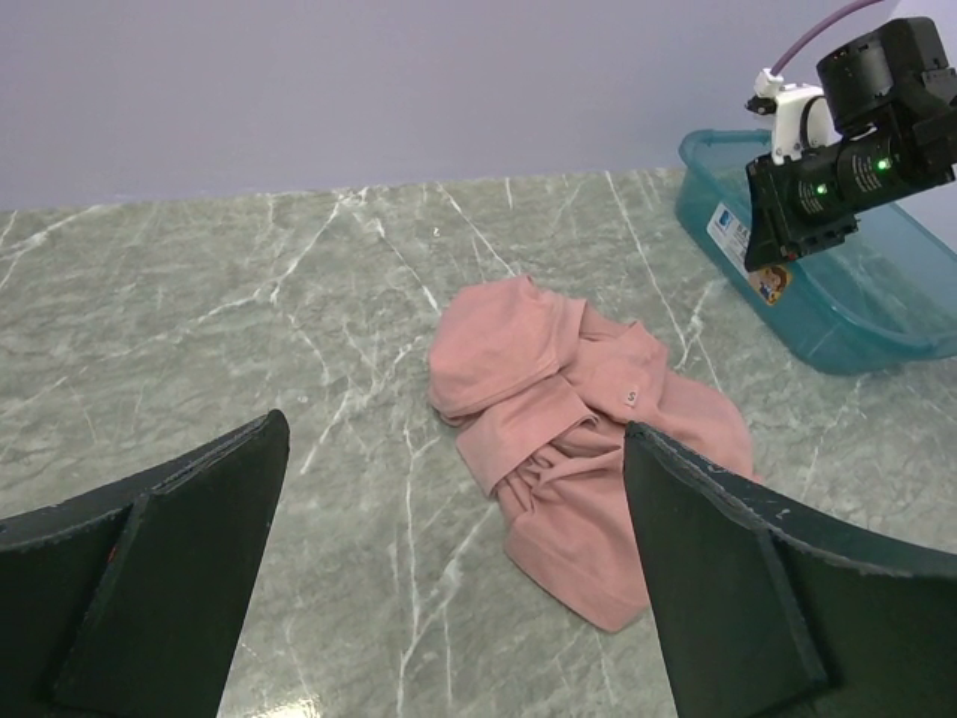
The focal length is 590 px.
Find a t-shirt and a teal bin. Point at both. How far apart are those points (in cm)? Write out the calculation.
T-shirt: at (576, 434), depth: about 41.8 cm
Teal bin: at (853, 322), depth: about 53.8 cm
Offset in the image plane: about 29.2 cm
Depth offset = 53.8 - 41.8 = 12.0 cm
Straight-line distance = sqrt(offset in the image plane^2 + depth offset^2) = sqrt(29.2^2 + 12.0^2) = 31.6 cm
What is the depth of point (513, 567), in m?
0.413
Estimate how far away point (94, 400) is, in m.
0.433
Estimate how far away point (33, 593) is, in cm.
6.6
